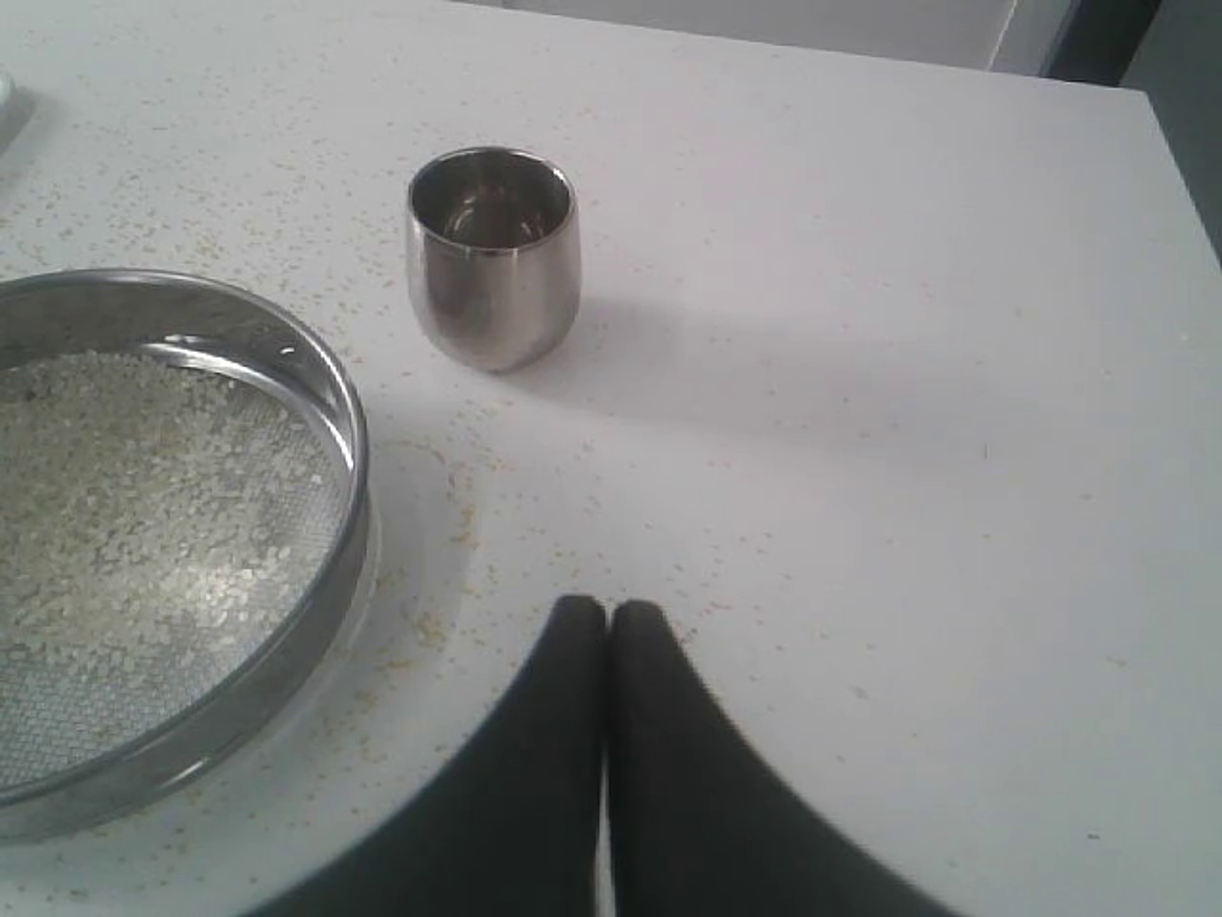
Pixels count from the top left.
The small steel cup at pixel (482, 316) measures 0.07 metres across.
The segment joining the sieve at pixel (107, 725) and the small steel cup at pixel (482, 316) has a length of 0.19 metres.
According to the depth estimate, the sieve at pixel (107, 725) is 0.31 metres from the camera.
